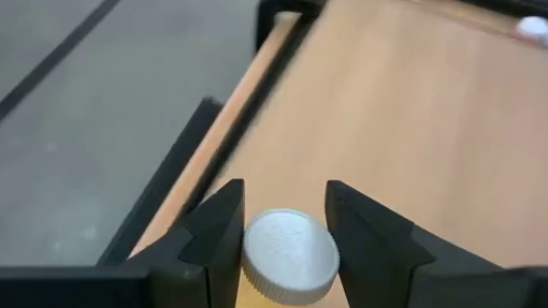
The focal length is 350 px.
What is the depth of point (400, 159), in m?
0.18
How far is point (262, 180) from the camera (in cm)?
17.6
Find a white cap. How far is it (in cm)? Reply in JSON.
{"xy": [290, 255], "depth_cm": 8.7}
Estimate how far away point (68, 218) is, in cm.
114.9
